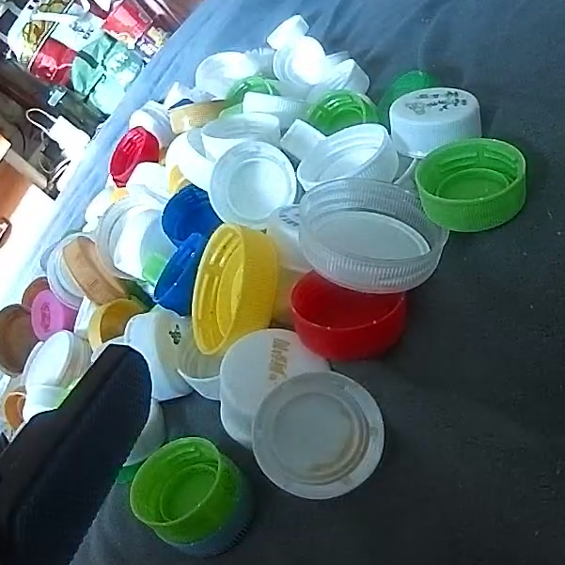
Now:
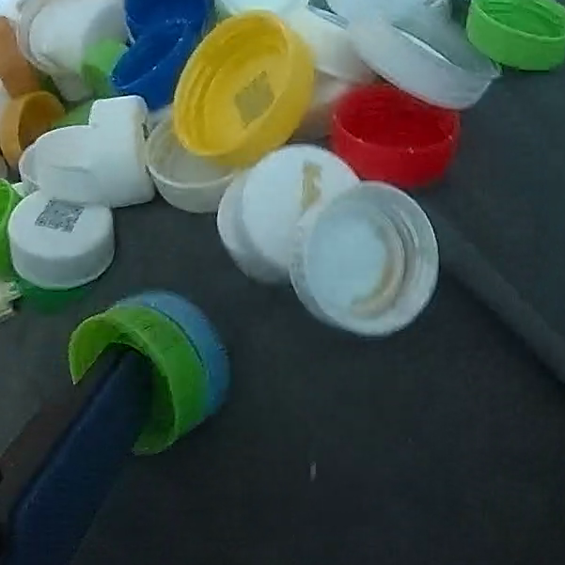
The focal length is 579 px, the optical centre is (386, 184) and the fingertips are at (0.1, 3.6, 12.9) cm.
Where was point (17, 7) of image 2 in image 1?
[99, 219]
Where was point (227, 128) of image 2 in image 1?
[227, 328]
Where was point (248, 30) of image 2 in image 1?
[229, 243]
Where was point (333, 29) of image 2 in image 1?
[297, 229]
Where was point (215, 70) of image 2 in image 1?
[218, 277]
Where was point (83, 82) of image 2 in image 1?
[148, 287]
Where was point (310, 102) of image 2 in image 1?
[277, 300]
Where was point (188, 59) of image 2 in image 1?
[198, 270]
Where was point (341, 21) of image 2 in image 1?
[306, 218]
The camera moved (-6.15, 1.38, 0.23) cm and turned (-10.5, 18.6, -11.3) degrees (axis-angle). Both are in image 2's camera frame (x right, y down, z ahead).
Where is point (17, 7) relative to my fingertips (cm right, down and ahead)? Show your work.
Match in image 1: (99, 219)
Lens distortion: too large to triangulate
Depth by eye ≈ 20.3 cm
Right of the camera ≈ -15.9 cm
Down from the camera ≈ -7.6 cm
Offset = (right, down, depth) − fingertips = (-15.9, -7.6, 20.3) − (0.1, 3.6, 12.9) = (-16.0, -11.2, 7.4) cm
Between the fingers? no
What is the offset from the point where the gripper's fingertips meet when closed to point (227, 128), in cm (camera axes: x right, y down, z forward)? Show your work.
Match in image 1: (227, 328)
Lens distortion: small
Without the rotation = (227, 328) rotated by (10.5, -18.6, 11.3) degrees = (-15, 175)
Shift in x = -15 − 227 = -242 px
Pixels from centre = -15 − 386 = -401 px
Depth = (focal length × move right − pixels from centre × move ahead) / shift = (579 × (-6.15) − (-401) × 0.23) / (-242) = (-3560.85 − (-92.23)) / (-242) = -3468.62 / (-242) = 14.3 cm
Right of the camera ≈ -4.1 cm
Down from the camera ≈ -1.4 cm
Offset = (right, down, depth) − fingertips = (-4.1, -1.4, 14.3) − (0.1, 3.6, 12.9) = (-4.2, -5.0, 1.4) cm
Between the fingers? no
